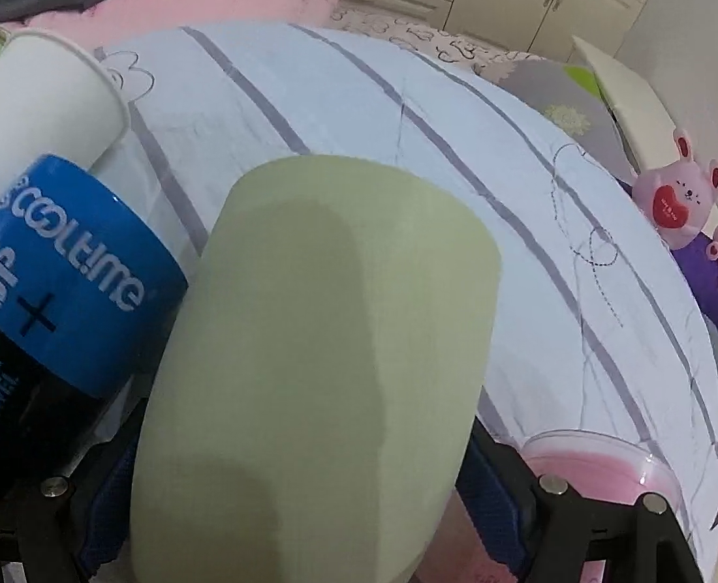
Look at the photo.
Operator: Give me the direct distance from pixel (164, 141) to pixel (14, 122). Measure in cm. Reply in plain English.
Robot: Pixel (164, 141) and pixel (14, 122) sit about 7.8 cm from each other.
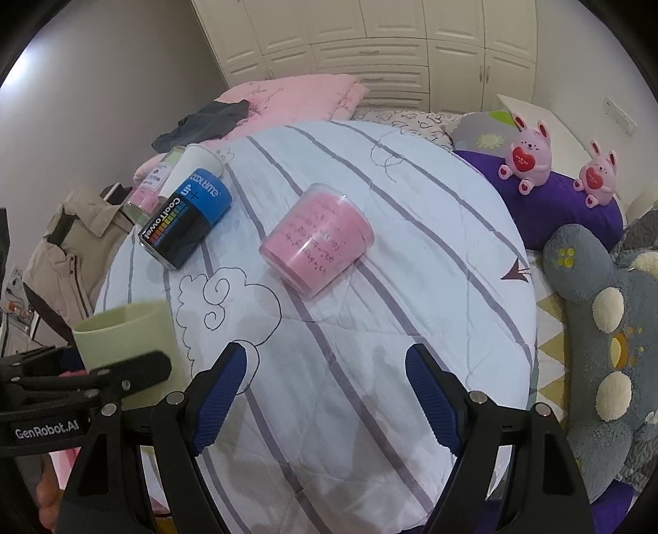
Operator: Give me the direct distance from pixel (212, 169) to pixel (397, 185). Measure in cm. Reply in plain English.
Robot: Pixel (212, 169) and pixel (397, 185) sit about 24.1 cm from each other.
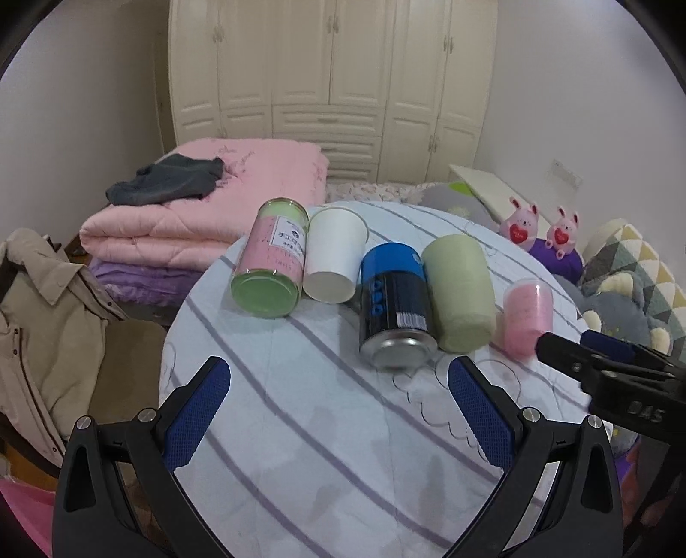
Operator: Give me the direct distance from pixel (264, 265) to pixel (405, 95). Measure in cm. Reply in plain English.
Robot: Pixel (264, 265) and pixel (405, 95) sit about 186.3 cm from each other.
